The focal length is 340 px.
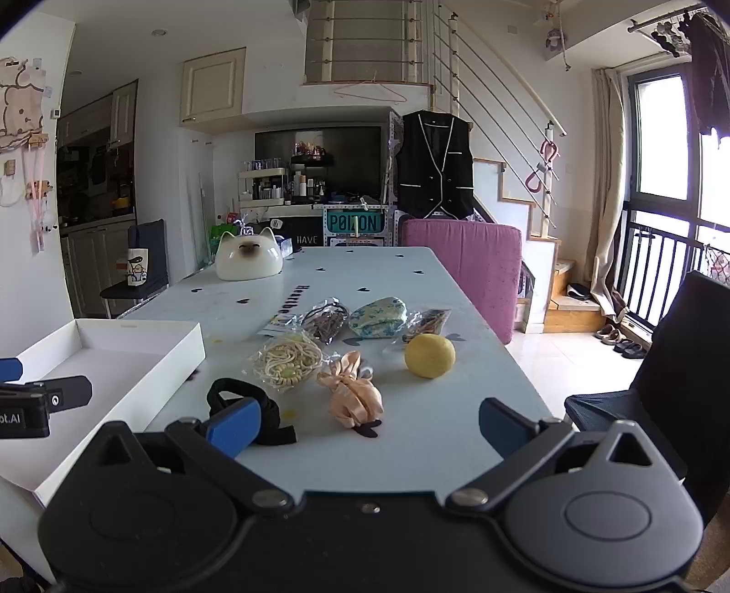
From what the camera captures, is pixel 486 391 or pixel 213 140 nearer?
pixel 486 391

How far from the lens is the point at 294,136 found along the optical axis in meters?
2.237

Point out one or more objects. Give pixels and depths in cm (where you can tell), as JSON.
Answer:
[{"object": "dark chair", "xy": [657, 383], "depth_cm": 76.1}, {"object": "peach fabric scrunchie", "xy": [353, 394], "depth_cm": 30.1}, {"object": "bagged cream cord", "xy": [285, 362]}, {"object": "pink cushioned chair", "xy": [465, 269], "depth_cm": 194.4}, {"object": "shallow white box", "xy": [136, 337], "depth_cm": 41.1}, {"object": "white cat-shaped ceramic", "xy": [248, 257], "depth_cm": 77.7}]

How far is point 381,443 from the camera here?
0.944 ft

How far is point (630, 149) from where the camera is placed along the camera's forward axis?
1929 mm

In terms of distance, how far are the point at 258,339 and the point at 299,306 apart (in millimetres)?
154

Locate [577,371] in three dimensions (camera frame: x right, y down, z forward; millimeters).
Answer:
(1254, 335, 1792)

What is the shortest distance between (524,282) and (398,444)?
2.181 m

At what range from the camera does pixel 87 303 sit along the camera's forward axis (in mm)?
2223

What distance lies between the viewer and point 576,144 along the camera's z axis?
218.8cm

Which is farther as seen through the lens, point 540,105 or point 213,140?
point 213,140

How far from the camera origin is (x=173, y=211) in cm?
198.4

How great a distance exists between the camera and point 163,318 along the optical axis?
555mm

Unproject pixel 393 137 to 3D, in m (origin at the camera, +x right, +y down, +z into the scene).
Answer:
(0.129, -1.082, 1.843)

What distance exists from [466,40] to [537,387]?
220.2 centimetres

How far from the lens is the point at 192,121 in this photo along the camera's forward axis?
1.751m

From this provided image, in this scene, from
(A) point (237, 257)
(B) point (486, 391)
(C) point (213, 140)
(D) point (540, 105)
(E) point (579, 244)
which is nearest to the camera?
(B) point (486, 391)

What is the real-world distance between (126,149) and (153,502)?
9.517 ft
